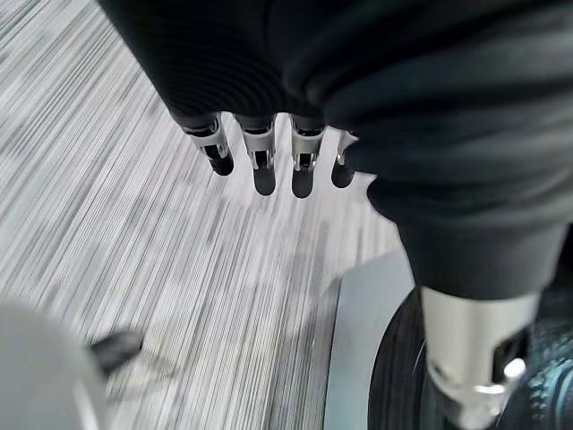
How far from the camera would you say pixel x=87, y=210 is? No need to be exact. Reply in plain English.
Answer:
It's 0.52 metres away.
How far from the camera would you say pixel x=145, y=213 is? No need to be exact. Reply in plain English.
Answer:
It's 0.55 metres away.
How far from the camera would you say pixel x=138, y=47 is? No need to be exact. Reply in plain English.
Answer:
It's 0.07 metres away.
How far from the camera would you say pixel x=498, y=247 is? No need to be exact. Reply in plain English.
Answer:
It's 0.05 metres away.
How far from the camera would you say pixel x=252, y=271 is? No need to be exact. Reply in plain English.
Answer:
It's 0.60 metres away.
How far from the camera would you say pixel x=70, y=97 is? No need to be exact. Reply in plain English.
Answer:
It's 0.55 metres away.
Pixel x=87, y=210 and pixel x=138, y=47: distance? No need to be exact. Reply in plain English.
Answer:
Looks like 0.57 metres.
